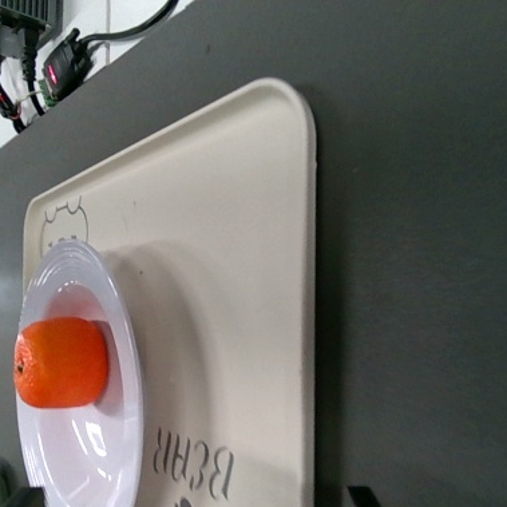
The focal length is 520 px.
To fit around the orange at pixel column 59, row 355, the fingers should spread 65 millimeters.
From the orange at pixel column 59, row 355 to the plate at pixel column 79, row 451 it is 107 millimeters.
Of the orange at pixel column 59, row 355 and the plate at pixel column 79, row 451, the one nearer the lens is the orange.
